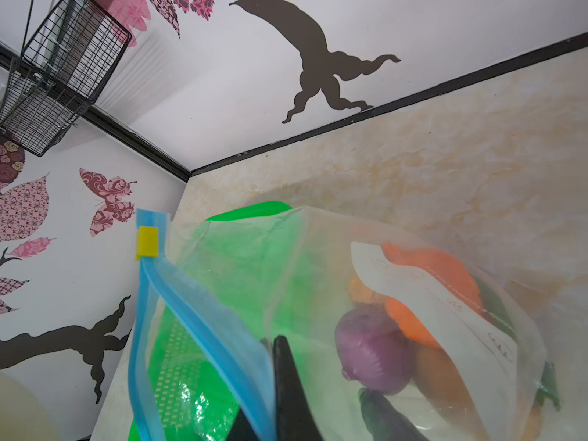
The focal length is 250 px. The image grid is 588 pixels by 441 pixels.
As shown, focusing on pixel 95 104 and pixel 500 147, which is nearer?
pixel 500 147

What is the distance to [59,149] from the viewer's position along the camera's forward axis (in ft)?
1.887

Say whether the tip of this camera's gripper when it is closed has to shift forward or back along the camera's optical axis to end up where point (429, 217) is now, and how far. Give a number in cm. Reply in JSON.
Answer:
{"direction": "forward", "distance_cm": 23.7}

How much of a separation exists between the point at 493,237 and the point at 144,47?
25.06 inches

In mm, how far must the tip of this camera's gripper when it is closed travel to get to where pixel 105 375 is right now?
819

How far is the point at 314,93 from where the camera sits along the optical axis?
19.16 inches

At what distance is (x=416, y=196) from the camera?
35.2 centimetres

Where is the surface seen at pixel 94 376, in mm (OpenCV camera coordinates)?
(-528, 385, 624)

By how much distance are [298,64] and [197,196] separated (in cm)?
45.0

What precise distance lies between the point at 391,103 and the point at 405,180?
0.174 metres

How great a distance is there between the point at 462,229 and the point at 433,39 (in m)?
0.269

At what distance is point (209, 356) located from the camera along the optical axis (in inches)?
2.89

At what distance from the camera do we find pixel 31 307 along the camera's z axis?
530 millimetres

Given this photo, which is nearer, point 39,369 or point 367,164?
point 367,164

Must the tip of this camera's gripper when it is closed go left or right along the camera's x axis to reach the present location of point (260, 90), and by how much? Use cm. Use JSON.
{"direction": "left", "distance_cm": 6.4}

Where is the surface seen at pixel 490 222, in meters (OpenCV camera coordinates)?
(0.216, 0.001, 0.296)

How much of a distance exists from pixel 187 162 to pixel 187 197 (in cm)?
12.1

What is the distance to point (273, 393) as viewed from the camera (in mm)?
69

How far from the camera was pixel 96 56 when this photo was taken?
0.450 metres

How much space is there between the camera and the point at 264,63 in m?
0.450

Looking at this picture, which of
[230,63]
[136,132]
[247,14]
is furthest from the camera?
[136,132]

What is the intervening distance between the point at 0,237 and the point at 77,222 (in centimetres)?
14.0

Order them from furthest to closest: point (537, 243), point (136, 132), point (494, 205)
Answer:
point (136, 132), point (494, 205), point (537, 243)

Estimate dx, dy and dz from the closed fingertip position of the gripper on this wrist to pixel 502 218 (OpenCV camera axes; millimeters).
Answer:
(235, -49, 196)

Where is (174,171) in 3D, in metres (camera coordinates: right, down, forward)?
(-0.409, -0.158, 0.802)

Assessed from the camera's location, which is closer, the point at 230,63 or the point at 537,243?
the point at 537,243

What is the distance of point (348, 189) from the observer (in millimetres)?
420
